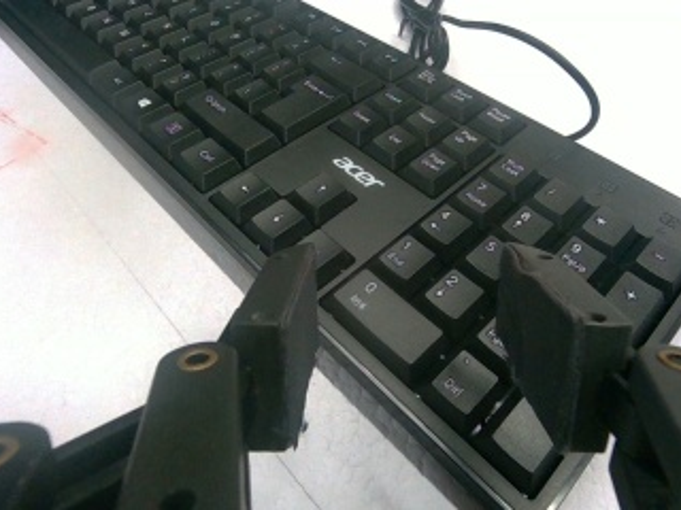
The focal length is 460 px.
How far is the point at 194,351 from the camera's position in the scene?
0.231 feet

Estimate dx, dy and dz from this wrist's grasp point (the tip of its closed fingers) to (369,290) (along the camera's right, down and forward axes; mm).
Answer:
(-7, 4, 27)

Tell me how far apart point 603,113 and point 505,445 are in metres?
0.192

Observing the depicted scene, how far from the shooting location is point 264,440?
75 millimetres

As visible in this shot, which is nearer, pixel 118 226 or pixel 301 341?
pixel 301 341

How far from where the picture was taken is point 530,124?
186mm

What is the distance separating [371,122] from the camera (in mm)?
184

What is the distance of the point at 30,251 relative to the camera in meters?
0.176

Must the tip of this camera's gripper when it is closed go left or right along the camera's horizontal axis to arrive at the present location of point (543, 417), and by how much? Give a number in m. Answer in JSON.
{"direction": "right", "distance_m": 0.020}

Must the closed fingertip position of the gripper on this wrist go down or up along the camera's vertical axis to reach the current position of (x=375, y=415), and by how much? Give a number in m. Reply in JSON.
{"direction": "down", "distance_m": 0.039}

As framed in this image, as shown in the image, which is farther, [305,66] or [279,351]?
[305,66]

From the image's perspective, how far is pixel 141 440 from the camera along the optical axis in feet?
0.179

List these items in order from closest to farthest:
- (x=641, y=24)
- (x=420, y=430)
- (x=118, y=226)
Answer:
(x=420, y=430) < (x=118, y=226) < (x=641, y=24)

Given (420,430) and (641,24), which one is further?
(641,24)

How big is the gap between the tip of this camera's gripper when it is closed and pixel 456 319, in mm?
28

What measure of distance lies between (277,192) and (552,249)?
0.097 metres

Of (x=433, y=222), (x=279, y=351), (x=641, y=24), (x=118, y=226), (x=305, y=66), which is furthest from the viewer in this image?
(x=641, y=24)

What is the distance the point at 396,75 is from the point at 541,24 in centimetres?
14.6

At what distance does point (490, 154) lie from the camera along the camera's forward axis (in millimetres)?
176

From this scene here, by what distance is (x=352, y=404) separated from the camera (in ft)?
0.445

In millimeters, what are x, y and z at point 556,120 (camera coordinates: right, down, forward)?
(107, -67, 223)

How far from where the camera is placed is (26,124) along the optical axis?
0.225 m

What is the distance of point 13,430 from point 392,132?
15.3 cm

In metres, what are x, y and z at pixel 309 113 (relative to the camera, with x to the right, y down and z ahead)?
(-0.012, -0.058, 0.189)

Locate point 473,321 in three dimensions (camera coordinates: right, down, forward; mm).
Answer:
(39, 20, 134)

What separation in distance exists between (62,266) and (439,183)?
13.9cm

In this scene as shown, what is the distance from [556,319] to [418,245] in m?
0.078
